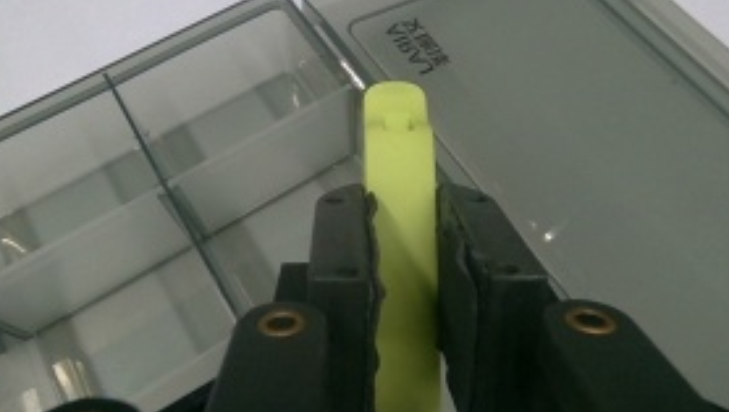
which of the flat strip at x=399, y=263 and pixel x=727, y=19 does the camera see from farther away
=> Pixel x=727, y=19
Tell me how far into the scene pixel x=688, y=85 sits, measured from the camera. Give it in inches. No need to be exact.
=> 9 inches
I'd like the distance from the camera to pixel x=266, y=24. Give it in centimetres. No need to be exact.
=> 20 centimetres
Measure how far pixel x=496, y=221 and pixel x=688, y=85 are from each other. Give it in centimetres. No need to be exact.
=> 18 centimetres
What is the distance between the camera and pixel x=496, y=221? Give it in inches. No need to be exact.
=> 3 inches
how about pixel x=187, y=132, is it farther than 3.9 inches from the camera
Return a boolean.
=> True
